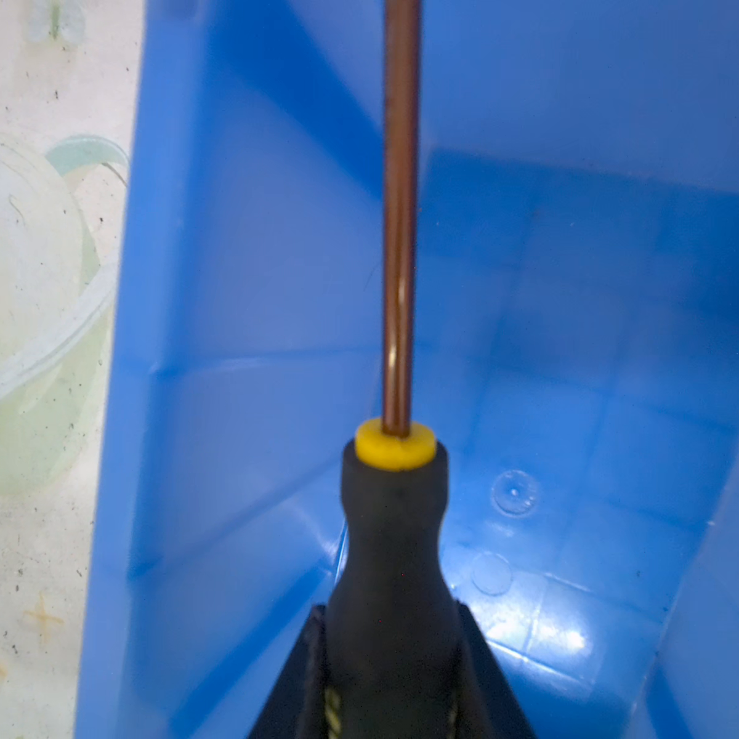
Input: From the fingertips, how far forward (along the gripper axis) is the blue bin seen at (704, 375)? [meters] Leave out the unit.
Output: 0.064
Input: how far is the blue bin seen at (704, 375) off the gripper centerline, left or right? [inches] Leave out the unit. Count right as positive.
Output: 4.1
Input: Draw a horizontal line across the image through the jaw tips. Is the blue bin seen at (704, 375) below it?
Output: no
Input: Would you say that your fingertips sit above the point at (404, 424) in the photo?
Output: no
